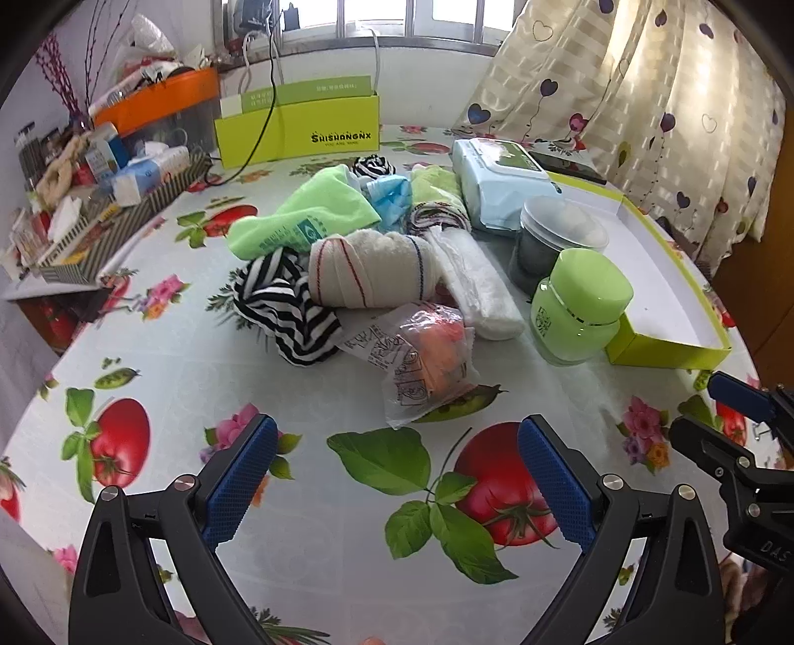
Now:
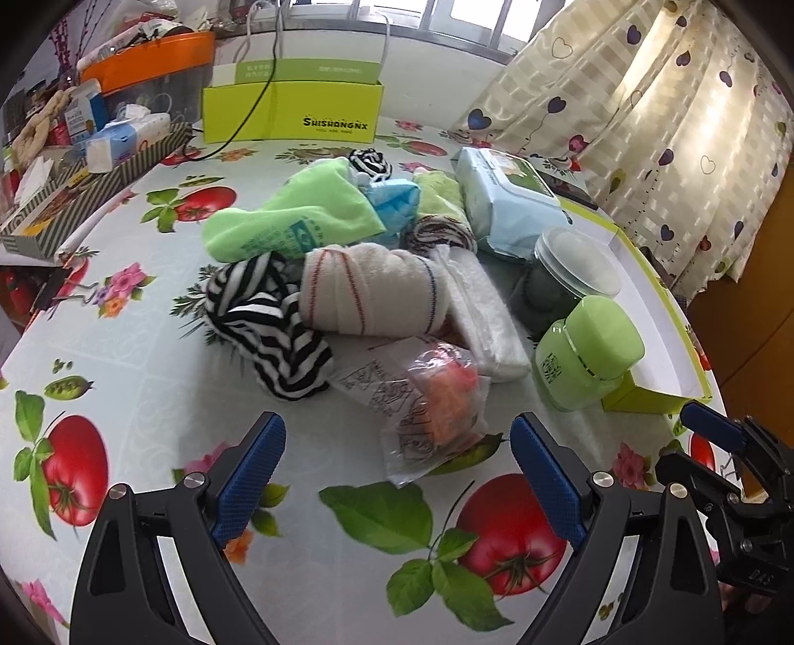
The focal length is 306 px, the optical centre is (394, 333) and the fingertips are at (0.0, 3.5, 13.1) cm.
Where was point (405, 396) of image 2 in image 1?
[397, 348]
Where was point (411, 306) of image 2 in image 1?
[402, 276]
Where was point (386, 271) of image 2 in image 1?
[377, 249]
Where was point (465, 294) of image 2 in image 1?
[455, 264]
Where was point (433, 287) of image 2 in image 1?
[419, 257]
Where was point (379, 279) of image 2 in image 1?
[371, 256]
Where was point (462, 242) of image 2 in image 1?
[456, 223]
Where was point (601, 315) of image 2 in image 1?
[582, 265]
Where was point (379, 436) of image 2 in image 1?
[380, 387]
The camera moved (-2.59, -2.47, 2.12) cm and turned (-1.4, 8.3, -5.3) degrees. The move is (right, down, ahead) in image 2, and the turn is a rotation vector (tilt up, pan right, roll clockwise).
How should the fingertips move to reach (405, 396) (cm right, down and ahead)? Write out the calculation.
Match in image 1: (397, 348)
Lens distortion: small
Corrected for the turn = (397, 348) rotated by (1.4, -8.3, 5.3) degrees = (351, 339)
Disparity in y = 339 - 396 = -57 px
Pixels from centre = 339 - 333 = 6 px
Depth = (focal length · move down - pixels from centre · move ahead) / disparity = (306 · (-2.47) - 6 · 2.12) / (-57) = (-755.82 - 12.72) / (-57) = -768.54 / (-57) = 13.5 cm
Right of the camera = (x - centre x) · depth / focal length = (405 - 394) · 13.5 / 306 = 0.5 cm
Down from the camera = (y - centre y) · depth / focal length = (396 - 333) · 13.5 / 306 = 2.8 cm
Offset = (right, down, depth) - fingertips = (0.5, 2.8, 13.5) - (0.0, 3.5, 13.1) = (0.5, -0.7, 0.4) cm
Between the fingers? maybe
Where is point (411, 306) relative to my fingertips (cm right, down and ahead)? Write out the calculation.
Match in image 1: (402, 276)
Lens distortion: small
Corrected for the turn = (402, 276) rotated by (1.4, -8.3, 5.3) degrees = (363, 267)
Disparity in x = 363 - 411 = -48 px
Pixels from centre = 363 - 394 = -31 px
Depth = (focal length · move right - pixels from centre · move ahead) / disparity = (306 · (-2.59) - (-31) · 2.12) / (-48) = (-792.54 - (-65.72)) / (-48) = -726.82 / (-48) = 15.1 cm
Right of the camera = (x - centre x) · depth / focal length = (411 - 394) · 15.1 / 306 = 0.8 cm
Down from the camera = (y - centre y) · depth / focal length = (306 - 333) · 15.1 / 306 = -1.3 cm
Offset = (right, down, depth) - fingertips = (0.8, -1.3, 15.1) - (0.0, 3.5, 13.1) = (0.8, -4.8, 2.0) cm
Between the fingers? no
